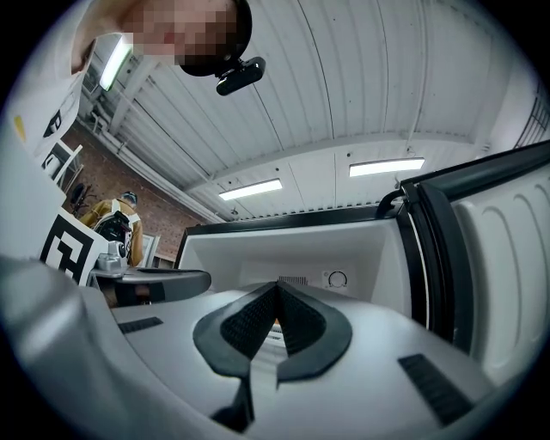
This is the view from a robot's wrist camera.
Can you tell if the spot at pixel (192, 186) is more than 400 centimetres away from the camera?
No.
